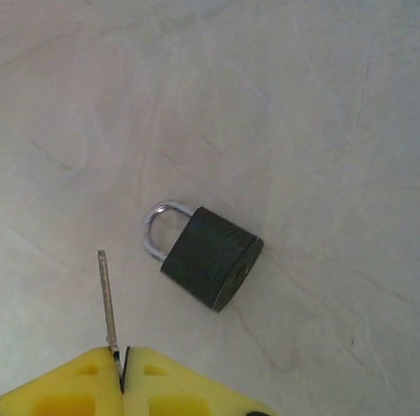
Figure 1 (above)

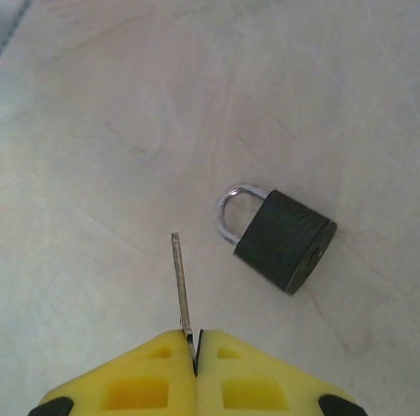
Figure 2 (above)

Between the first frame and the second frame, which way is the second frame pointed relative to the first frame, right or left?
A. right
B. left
B
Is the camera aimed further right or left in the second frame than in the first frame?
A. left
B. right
A
